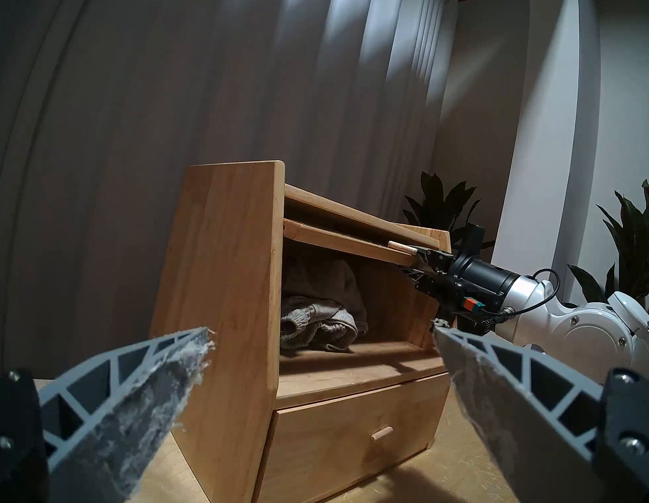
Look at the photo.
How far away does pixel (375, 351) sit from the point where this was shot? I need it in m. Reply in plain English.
The distance from the camera to pixel (375, 351) is 0.512 metres.

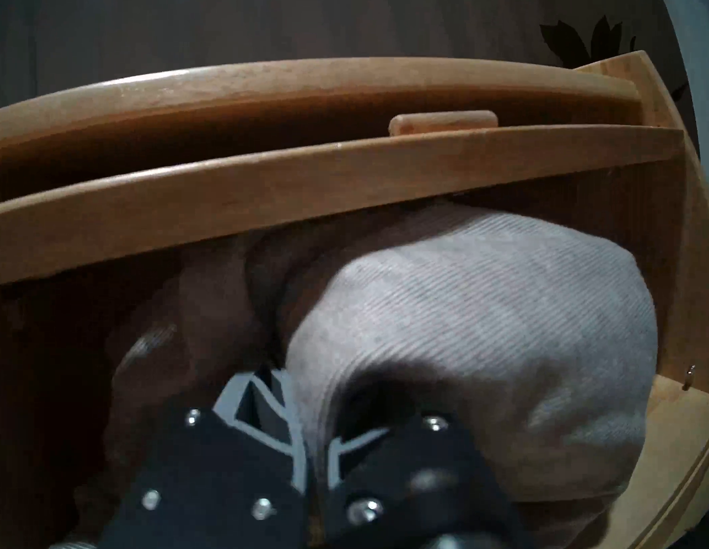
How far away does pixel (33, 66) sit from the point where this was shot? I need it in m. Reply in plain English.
The distance from the camera to pixel (33, 66) is 0.574 metres.

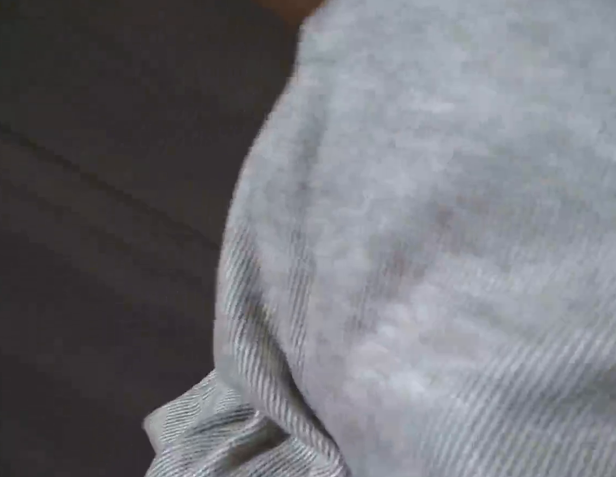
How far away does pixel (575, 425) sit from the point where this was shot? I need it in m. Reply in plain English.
The distance from the camera to pixel (575, 425) is 0.062 metres.

